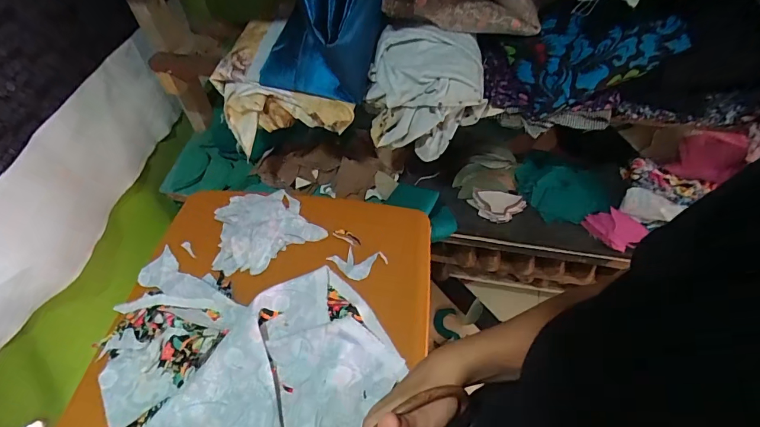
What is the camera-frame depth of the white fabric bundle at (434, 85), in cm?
71.3
